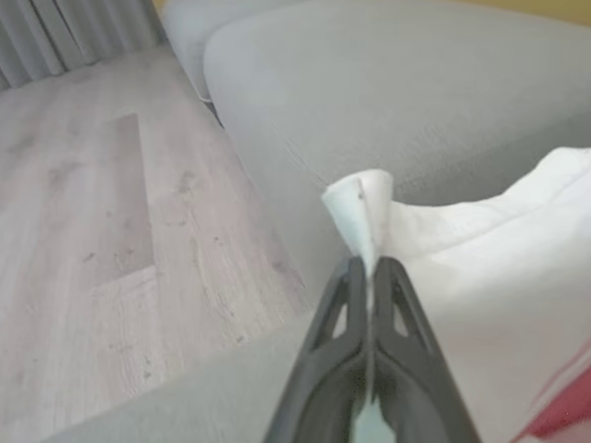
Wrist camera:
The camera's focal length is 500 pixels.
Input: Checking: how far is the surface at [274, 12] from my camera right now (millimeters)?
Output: It's 1331 millimeters away.
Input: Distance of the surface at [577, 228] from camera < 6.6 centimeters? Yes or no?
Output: no
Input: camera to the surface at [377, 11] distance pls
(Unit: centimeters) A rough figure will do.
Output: 105 centimeters, roughly.
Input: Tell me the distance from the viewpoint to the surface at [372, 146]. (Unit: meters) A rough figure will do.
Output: I'd say 0.57 meters.
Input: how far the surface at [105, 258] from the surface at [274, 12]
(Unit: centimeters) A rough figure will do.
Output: Somewhere around 75 centimeters.
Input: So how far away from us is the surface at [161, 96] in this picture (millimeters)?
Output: 2280 millimeters, roughly.
